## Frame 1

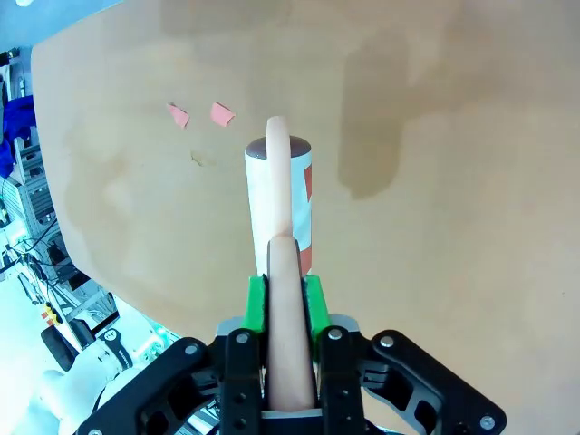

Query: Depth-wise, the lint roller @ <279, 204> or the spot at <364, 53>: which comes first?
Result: lint roller @ <279, 204>
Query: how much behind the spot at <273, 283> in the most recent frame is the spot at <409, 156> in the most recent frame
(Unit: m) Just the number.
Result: 0.119
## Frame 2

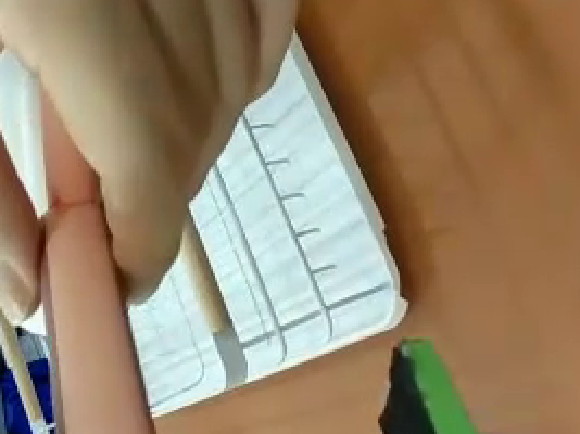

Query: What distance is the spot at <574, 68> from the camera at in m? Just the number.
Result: 0.373
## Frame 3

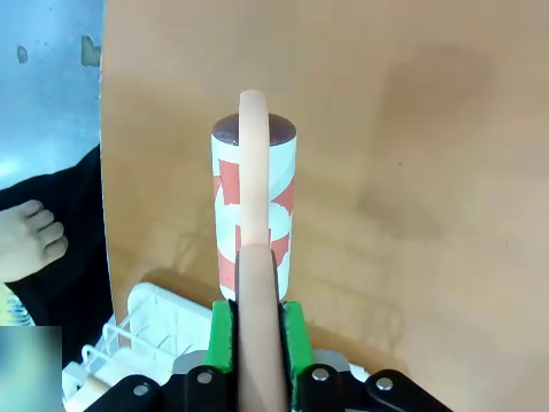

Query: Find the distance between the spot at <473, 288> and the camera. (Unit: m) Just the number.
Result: 0.296
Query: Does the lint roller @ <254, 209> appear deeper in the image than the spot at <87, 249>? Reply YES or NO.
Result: NO.
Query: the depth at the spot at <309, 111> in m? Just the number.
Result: 0.292
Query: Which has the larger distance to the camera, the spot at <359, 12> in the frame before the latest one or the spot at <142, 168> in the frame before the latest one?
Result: spot at <359, 12> in the frame before the latest one
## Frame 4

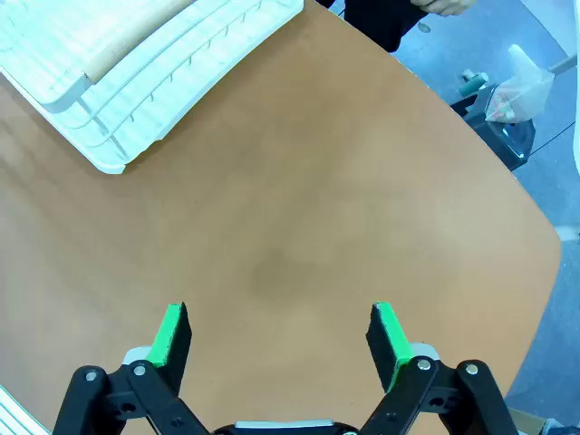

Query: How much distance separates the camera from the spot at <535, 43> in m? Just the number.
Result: 1.532
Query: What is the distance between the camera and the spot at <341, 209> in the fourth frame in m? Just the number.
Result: 0.314
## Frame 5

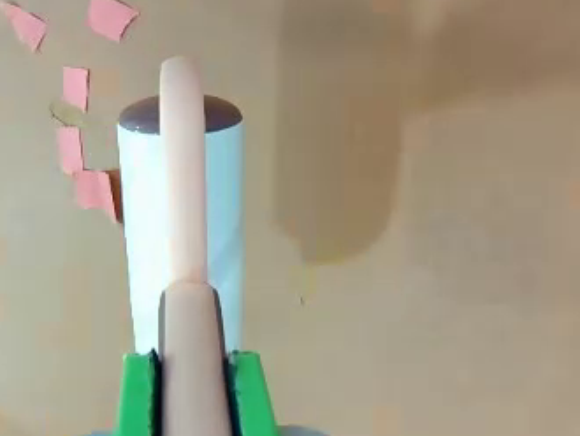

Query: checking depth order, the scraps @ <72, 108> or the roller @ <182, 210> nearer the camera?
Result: roller
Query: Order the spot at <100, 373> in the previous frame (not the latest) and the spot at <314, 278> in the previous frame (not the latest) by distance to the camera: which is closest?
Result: spot at <100, 373> in the previous frame (not the latest)
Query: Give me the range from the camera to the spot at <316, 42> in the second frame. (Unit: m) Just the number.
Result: 0.519
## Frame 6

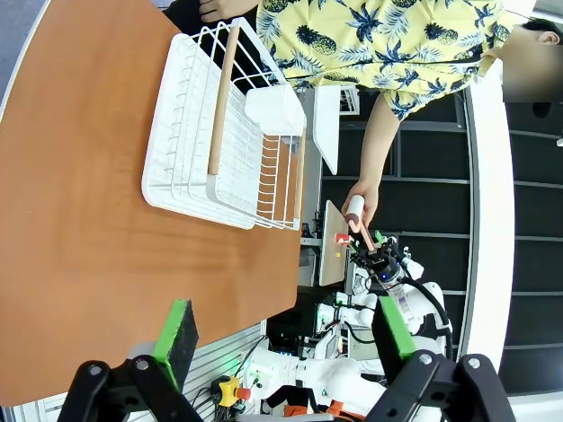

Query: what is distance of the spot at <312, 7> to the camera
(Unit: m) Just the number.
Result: 0.648
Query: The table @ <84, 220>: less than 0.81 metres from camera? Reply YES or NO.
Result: YES.
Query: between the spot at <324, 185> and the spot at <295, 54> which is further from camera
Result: spot at <324, 185>
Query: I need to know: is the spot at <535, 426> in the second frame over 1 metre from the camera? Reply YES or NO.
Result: NO.
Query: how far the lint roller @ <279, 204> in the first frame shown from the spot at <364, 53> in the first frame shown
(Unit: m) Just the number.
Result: 0.167
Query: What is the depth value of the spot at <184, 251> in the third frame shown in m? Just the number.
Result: 0.401
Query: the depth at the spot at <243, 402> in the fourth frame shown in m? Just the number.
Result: 0.276
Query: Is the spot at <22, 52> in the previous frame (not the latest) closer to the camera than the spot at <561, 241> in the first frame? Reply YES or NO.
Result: NO.
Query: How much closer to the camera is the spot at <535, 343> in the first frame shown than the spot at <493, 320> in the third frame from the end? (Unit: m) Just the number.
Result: 0.077
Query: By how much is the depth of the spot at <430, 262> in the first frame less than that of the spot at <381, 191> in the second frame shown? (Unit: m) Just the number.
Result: 0.211
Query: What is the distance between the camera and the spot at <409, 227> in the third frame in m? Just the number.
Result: 0.298
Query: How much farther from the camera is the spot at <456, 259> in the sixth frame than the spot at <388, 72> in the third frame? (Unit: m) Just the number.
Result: 2.550
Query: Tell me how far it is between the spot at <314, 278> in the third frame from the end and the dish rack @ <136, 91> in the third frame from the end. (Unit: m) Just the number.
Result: 0.250
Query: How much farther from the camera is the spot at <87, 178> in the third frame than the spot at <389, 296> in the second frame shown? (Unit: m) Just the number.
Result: 0.174
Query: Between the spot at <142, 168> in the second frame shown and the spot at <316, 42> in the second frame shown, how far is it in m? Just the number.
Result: 0.353
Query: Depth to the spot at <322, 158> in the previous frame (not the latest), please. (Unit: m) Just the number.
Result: 0.275
